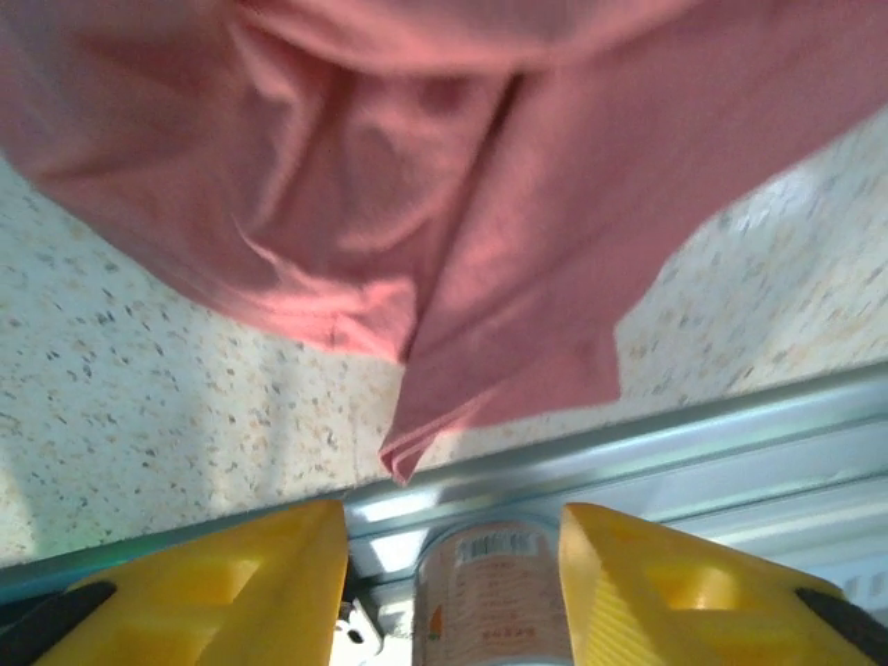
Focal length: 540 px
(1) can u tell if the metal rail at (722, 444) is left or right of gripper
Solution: Right
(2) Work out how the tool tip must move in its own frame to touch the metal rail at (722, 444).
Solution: Right: 96 mm, down: 49 mm, forward: 85 mm
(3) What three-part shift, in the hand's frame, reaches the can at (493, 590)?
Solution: Right: 13 mm, down: 76 mm, forward: 46 mm
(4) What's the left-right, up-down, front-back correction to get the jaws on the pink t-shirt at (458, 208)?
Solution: Right: 1 mm, up: 36 mm, forward: 80 mm
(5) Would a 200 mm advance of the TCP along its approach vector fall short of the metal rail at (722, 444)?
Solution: No
